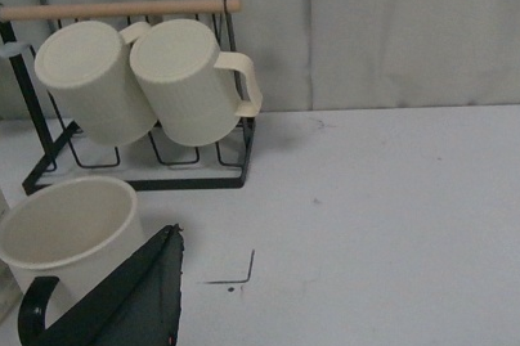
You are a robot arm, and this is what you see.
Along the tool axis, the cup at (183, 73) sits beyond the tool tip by 308 millimetres.
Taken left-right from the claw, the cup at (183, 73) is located 130 millimetres left.
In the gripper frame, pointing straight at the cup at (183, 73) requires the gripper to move down.
